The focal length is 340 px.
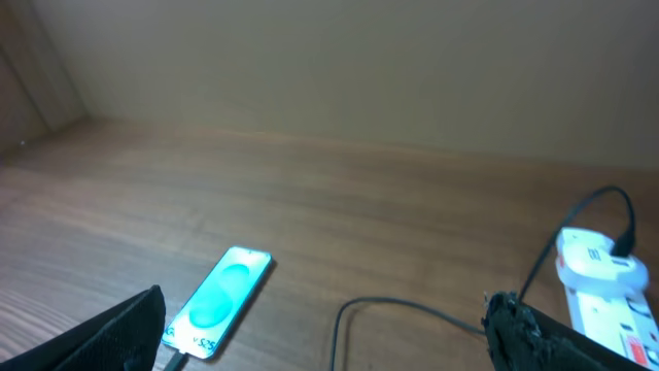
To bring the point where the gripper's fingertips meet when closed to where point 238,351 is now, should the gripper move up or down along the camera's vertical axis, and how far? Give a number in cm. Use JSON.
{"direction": "down", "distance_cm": 13.9}

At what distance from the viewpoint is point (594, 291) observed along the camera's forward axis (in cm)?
33.4

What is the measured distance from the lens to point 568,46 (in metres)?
0.487

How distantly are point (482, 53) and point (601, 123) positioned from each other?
0.221m

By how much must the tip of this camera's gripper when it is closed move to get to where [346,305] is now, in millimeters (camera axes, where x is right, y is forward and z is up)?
(23, 285, -103)

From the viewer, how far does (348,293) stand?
1.296 feet

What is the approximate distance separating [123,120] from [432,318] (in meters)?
0.946

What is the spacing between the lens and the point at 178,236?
500 millimetres

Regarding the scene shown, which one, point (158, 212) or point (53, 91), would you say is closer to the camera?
point (158, 212)

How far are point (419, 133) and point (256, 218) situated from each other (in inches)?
13.86

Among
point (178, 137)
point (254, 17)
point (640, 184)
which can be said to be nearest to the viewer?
point (640, 184)

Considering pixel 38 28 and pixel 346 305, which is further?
pixel 38 28

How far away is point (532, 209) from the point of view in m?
0.491

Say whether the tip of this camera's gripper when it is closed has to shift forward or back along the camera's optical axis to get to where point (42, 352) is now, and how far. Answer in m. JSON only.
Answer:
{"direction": "back", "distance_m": 0.035}

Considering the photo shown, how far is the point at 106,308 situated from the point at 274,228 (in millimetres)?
229

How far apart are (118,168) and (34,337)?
15.50 inches

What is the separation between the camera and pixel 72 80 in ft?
3.059

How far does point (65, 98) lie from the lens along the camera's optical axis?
36.63 inches

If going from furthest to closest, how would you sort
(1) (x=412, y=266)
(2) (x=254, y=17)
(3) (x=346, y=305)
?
(2) (x=254, y=17) → (1) (x=412, y=266) → (3) (x=346, y=305)

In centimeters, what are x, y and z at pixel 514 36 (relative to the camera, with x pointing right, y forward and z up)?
(28.7, 50.5, 22.5)

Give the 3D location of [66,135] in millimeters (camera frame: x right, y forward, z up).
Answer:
(-683, 869, 129)

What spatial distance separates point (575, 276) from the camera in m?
0.339

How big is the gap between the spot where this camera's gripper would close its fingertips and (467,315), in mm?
324

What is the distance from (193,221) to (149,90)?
19.42 inches

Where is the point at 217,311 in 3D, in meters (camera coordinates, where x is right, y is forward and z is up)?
(-0.123, 0.377, -0.144)

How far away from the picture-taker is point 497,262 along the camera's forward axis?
1.364 ft

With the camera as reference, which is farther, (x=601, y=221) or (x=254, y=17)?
(x=254, y=17)
